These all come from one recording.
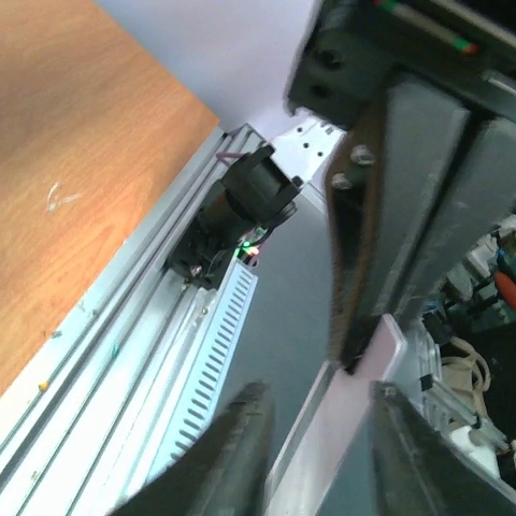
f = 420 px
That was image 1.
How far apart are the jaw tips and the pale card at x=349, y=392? 2.0cm
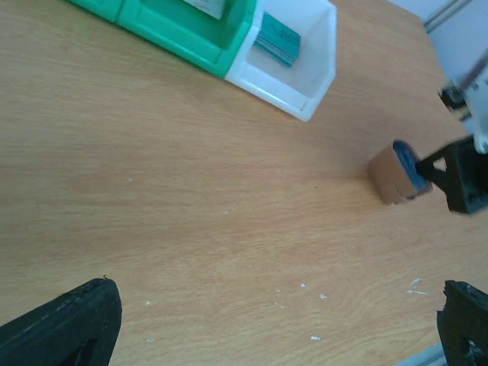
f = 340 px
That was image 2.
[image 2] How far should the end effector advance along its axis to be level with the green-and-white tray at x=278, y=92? 34.5cm
